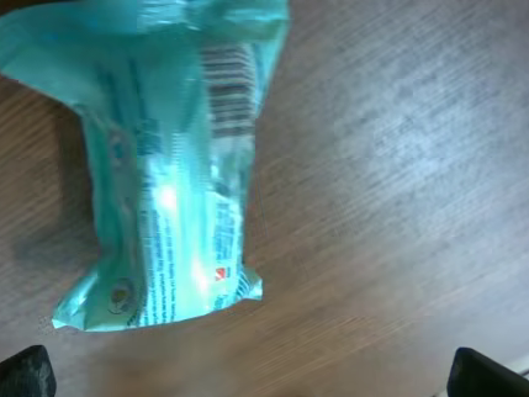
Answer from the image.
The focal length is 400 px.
Prompt: Is the teal packet @ column 158, row 65 within a radius of 0.06 meters around the gripper fingertips?
1) Yes
2) No
Response: 2

